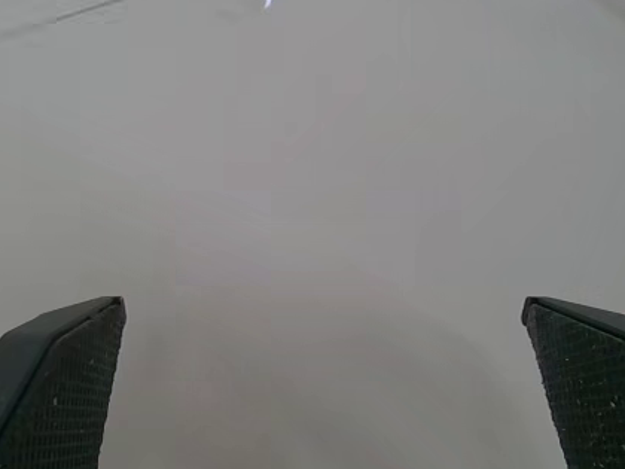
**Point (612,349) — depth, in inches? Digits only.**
3.1

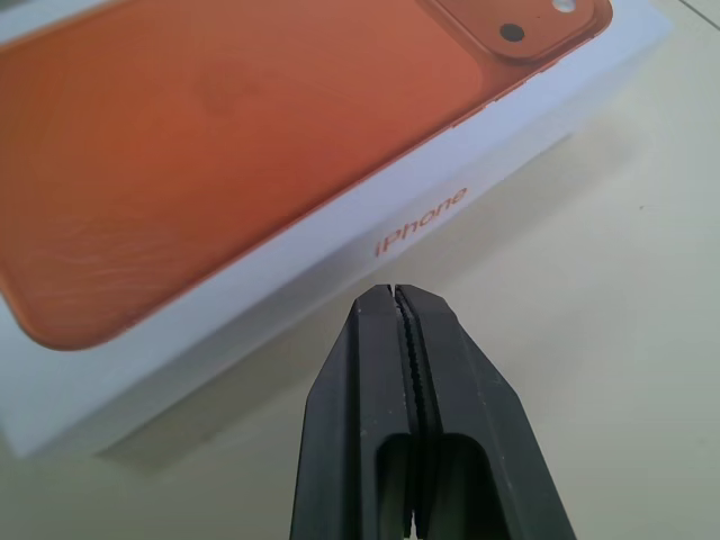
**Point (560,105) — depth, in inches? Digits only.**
4.5

